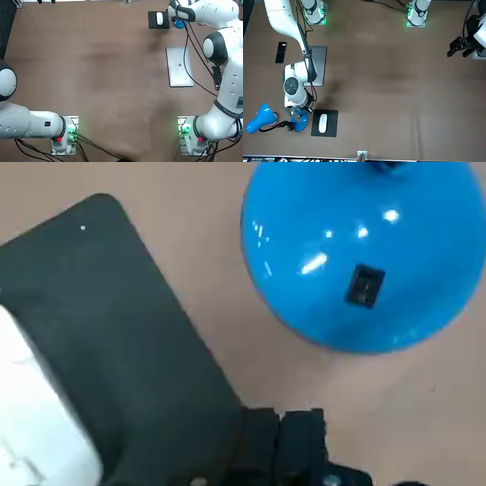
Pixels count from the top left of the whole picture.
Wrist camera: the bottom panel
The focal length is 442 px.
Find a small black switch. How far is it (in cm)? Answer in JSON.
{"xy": [364, 286], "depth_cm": 21.5}
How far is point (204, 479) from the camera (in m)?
0.098
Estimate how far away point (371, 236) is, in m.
0.248
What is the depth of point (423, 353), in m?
0.252
